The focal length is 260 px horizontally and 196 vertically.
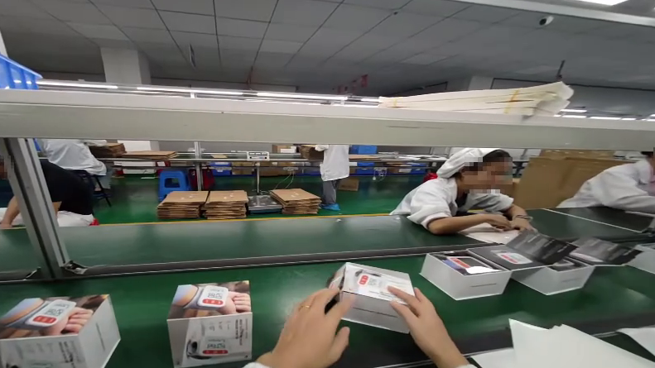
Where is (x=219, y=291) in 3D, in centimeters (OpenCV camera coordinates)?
(-17.9, 23.6, 39.8)

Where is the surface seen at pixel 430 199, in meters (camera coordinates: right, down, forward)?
(0.411, 0.087, 1.172)

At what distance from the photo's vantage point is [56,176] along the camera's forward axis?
1438 millimetres

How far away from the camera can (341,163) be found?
333.4cm

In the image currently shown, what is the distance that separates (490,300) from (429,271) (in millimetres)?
159

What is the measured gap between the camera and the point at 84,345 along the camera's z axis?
0.293m

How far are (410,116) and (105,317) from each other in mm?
603

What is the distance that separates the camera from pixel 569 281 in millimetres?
765

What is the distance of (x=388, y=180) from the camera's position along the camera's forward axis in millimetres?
8036

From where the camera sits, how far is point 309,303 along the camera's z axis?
1.295ft

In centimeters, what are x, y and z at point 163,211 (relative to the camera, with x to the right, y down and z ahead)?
(-184.0, 40.8, 264.5)

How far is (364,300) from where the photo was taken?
523 mm

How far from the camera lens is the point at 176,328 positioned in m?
0.334

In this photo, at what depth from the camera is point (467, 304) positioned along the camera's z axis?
698mm
